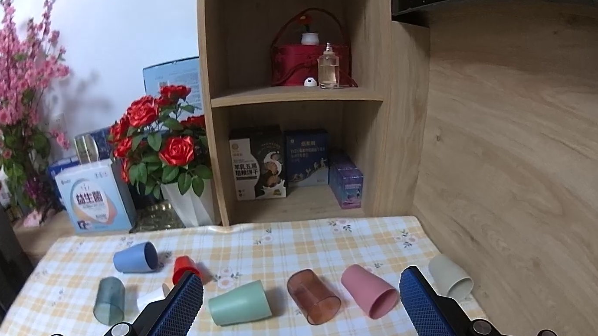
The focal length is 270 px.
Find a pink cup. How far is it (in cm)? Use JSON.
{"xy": [370, 290], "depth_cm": 45.5}
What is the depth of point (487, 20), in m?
0.324
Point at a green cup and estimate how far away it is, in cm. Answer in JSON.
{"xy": [240, 303], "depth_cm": 44.2}
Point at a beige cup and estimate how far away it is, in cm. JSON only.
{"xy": [451, 277], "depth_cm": 46.4}
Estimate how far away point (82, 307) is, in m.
0.450
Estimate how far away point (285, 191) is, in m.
0.935
